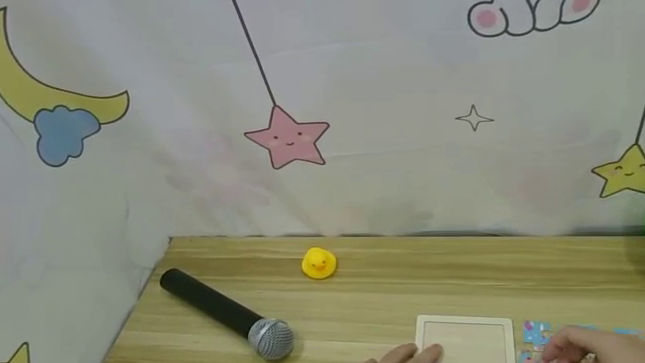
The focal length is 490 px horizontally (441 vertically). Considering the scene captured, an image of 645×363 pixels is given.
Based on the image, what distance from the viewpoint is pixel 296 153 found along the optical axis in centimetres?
60.6

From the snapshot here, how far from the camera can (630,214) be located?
0.600 meters

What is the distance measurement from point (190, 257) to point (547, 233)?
510mm

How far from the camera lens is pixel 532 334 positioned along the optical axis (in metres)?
0.537

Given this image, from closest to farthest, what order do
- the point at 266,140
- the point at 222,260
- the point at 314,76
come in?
the point at 314,76 → the point at 266,140 → the point at 222,260

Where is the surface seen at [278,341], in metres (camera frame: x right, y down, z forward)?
(-0.051, 0.208, 0.567)

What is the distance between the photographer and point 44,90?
0.600 meters

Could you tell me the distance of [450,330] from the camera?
1.837ft

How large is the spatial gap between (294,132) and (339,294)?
0.788 feet

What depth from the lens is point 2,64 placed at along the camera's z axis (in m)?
0.554

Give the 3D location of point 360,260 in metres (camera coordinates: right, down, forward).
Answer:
(0.052, 0.121, 0.666)

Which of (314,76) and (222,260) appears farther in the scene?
(222,260)

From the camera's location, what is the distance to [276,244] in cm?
72.5

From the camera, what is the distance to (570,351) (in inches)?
18.07

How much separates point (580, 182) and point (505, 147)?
0.116 m

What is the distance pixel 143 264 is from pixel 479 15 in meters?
0.579

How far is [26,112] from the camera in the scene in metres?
0.574

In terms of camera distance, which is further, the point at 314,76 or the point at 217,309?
the point at 217,309

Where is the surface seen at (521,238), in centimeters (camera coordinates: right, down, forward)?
(27.0, 8.6, 65.3)

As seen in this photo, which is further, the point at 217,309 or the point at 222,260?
the point at 222,260

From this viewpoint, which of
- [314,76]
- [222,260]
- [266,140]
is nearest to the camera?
[314,76]

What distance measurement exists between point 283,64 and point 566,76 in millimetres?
290

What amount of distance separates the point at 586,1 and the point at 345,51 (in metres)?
0.224
